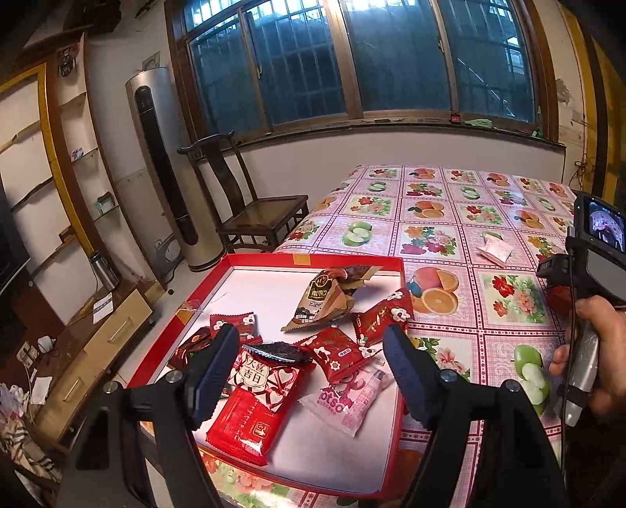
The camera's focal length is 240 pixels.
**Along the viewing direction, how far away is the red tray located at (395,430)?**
139 millimeters

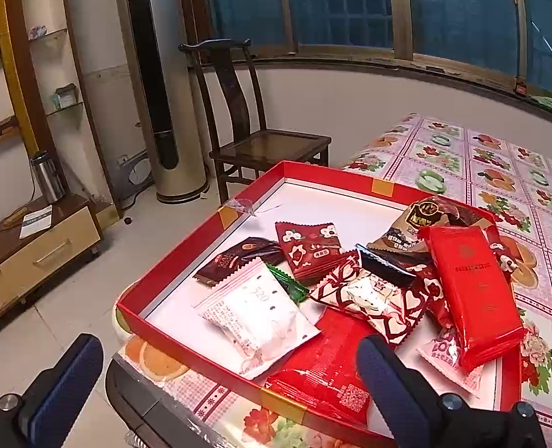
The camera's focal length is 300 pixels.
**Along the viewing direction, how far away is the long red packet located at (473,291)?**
162 millimeters

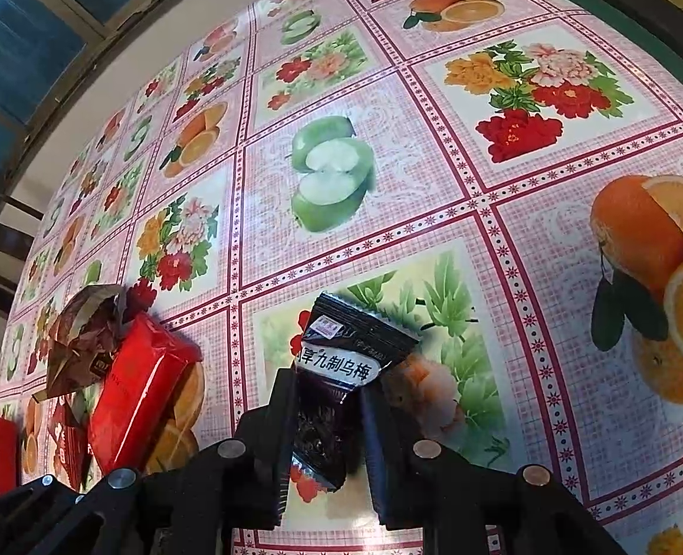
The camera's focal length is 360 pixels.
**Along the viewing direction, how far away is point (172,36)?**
937 millimeters

